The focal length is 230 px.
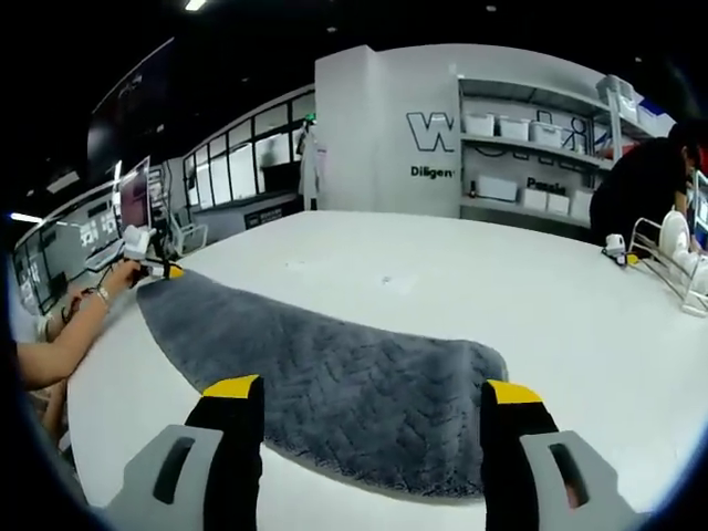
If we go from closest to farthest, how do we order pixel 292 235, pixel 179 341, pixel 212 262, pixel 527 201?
pixel 179 341 < pixel 212 262 < pixel 292 235 < pixel 527 201

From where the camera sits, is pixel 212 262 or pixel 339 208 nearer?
pixel 212 262

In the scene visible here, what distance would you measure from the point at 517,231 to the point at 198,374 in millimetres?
902

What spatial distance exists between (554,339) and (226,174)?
5816 mm

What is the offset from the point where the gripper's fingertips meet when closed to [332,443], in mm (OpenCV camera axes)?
(-38, 74, 19)

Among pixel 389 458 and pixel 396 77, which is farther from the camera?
pixel 396 77

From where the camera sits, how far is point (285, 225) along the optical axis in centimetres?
87.9

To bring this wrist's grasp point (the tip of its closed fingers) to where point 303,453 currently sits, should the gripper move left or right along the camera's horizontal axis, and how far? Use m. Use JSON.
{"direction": "left", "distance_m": 0.059}

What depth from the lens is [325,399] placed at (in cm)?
18.7

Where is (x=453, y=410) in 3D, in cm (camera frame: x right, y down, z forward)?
(7.2, 11.2, 16.2)

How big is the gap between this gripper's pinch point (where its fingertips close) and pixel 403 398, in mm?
80

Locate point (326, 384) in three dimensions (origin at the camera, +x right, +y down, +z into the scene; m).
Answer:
(-0.038, 0.103, 0.204)

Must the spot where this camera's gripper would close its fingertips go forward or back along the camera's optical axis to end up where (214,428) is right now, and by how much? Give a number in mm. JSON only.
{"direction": "back", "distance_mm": 68}

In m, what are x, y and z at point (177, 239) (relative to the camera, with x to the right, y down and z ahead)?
(-1.934, -0.372, 1.806)

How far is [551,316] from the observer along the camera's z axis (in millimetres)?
269

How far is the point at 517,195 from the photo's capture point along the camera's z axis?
5.924 ft

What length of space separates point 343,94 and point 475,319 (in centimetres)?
286.3

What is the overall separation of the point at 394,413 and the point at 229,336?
228 millimetres

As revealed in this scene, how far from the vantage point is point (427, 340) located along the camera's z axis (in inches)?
10.15

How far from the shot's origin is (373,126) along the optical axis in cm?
224.2

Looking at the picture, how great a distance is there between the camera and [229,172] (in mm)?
4194

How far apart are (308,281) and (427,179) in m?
2.309

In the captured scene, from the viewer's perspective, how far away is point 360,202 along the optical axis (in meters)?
2.644

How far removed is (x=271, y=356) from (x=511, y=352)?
27.6 cm

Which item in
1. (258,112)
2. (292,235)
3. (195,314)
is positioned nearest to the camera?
(195,314)

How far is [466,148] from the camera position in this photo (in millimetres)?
2010
